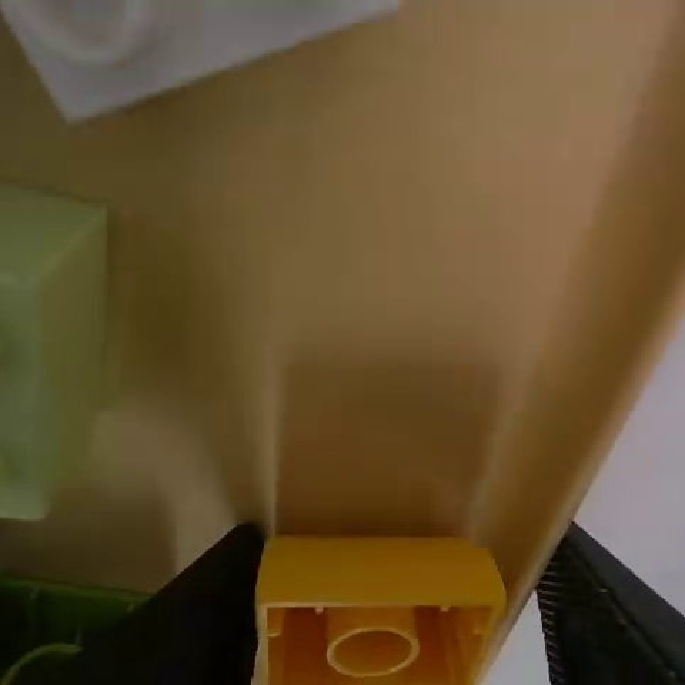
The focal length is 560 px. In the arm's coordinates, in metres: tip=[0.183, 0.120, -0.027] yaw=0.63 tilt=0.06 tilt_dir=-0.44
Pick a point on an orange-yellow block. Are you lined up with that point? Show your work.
Orange-yellow block: pixel (380, 571)
Spot straight below the gripper: (401, 550)
Offset right in the image ≈ -0.003 m
Offset up in the image ≈ 0.016 m (measured parallel to the ground, though from here the point appears below the landing spot)
Image right, in the arm's axes = (cos(yaw), sin(yaw)) = (cos(0.63), sin(0.63)) = (0.808, 0.589)
Image up, in the arm's axes = (-sin(yaw), cos(yaw)) = (-0.589, 0.808)
Move = offset right · image right + offset up · image up = -0.003 · (0.808, 0.589) + 0.016 · (-0.589, 0.808) = (-0.012, 0.011) m
New position = tip + move = (0.183, 0.120) + (-0.012, 0.011) = (0.171, 0.131) m
Distance to move = √((-0.012)² + 0.011²) = 0.016 m
Lined up (within 0.02 m)? 0.016 < 0.02, so yes
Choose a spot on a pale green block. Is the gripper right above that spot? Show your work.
Pale green block: pixel (32, 343)
Spot straight below the gripper: (401, 550)
Offset right in the image ≈ -0.033 m
Offset up in the image ≈ 0.054 m
Image right, in the arm's axes = (cos(yaw), sin(yaw)) = (cos(0.63), sin(0.63)) = (0.808, 0.589)
Image up, in the arm's axes = (-sin(yaw), cos(yaw)) = (-0.589, 0.808)
Move = offset right · image right + offset up · image up = -0.033 · (0.808, 0.589) + 0.054 · (-0.589, 0.808) = (-0.058, 0.024) m
New position = tip + move = (0.183, 0.120) + (-0.058, 0.024) = (0.125, 0.144) m
Distance to move = √((-0.058)² + 0.024²) = 0.063 m
Lined up (within 0.02 m)? 0.063 ≥ 0.02, so no
